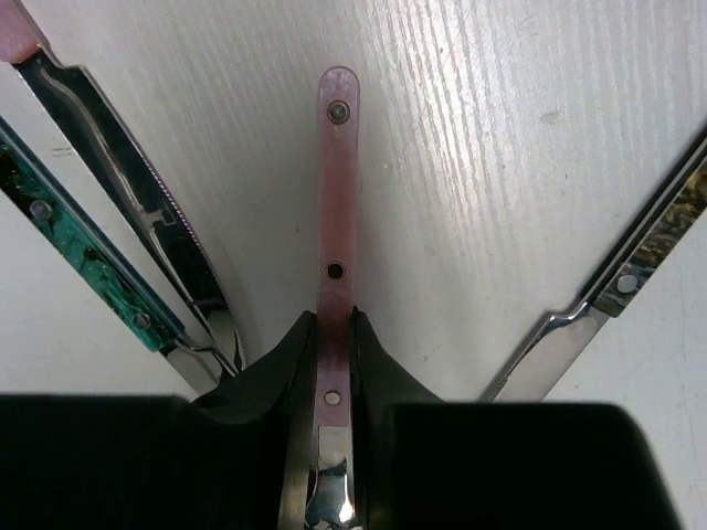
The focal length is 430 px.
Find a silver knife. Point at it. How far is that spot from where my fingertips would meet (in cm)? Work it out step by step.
Where the fingertips would meet: at (335, 319), depth: about 14.9 cm
Silver knife: at (560, 337), depth: about 15.3 cm
Forward = object depth - fingertip depth = 15.3 - 14.9 = 0.4 cm
Right of the fingertips: about 8.0 cm
Down from the fingertips: about 0.7 cm
Straight-line distance = sqrt(forward^2 + right^2 + down^2) = sqrt(0.4^2 + 8.0^2 + 0.7^2) = 8.0 cm
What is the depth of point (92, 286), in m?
0.145
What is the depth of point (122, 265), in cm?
14.4
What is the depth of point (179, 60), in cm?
12.4
